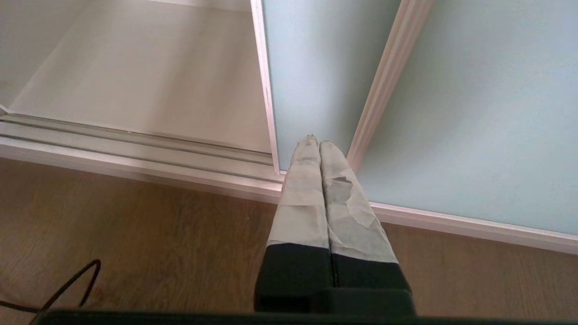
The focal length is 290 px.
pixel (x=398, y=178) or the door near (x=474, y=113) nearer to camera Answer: the door near (x=474, y=113)
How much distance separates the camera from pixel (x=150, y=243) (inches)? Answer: 24.8 in
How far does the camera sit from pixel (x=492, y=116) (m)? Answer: 0.354 m
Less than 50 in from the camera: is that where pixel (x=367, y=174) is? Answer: yes
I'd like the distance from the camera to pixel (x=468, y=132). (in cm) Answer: 39.0 cm
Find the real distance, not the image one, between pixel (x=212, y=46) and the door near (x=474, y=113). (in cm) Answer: 64.8 cm
